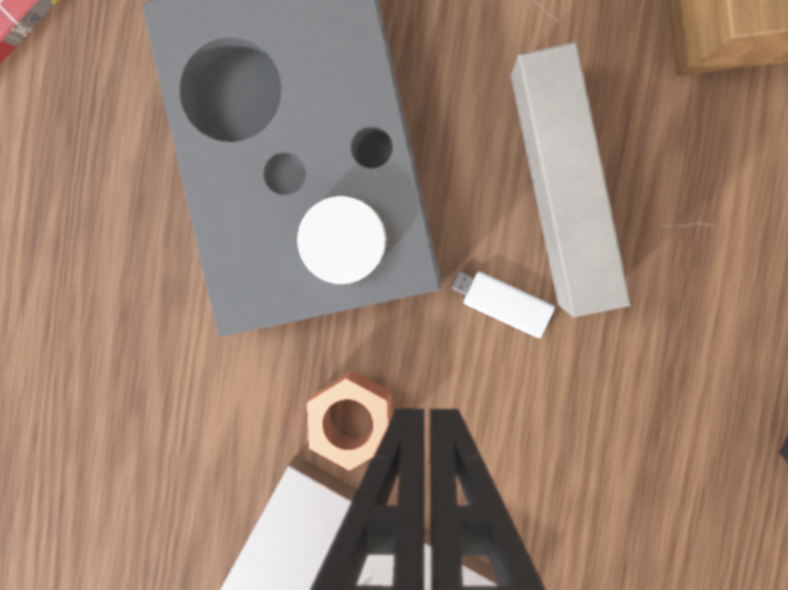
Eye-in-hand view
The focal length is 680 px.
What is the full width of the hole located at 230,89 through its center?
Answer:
0.040 m.
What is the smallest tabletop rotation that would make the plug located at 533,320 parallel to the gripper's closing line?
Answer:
25°.
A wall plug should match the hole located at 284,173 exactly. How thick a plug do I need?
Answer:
0.017 m.
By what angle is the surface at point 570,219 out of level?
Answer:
0°.
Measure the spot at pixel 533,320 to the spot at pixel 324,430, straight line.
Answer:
0.096 m.
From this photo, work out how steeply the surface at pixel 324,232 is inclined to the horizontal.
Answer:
0°.
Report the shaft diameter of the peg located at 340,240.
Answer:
0.032 m.
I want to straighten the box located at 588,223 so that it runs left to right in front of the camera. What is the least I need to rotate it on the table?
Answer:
78°.
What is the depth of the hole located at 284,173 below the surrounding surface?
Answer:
0.006 m.
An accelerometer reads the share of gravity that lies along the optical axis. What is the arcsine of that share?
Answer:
82°.
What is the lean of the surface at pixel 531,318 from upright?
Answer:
90°.
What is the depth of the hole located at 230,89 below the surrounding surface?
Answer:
0.018 m.
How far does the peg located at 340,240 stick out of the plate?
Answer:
0.008 m.
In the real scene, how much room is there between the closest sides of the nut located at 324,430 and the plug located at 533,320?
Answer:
0.049 m.
